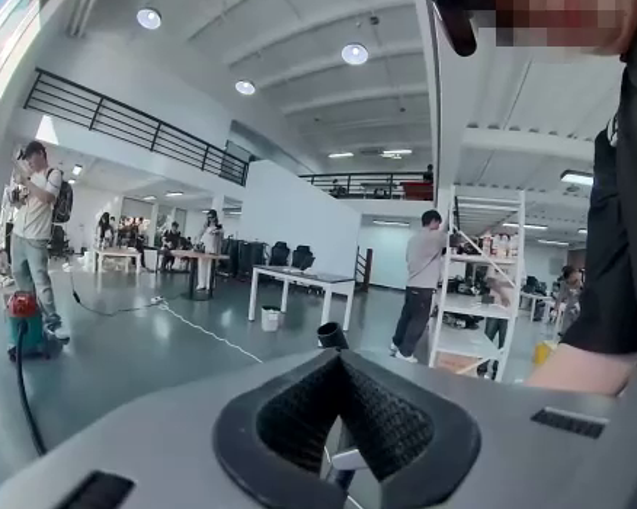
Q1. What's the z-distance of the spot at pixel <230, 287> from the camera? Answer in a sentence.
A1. The depth is 481 cm.

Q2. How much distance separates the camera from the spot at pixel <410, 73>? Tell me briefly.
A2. Roughly 459 cm from the viewpoint.

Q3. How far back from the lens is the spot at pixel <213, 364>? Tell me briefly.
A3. Depth: 171 cm.

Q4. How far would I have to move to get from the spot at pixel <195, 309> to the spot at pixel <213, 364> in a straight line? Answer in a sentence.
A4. It comes to 157 cm.

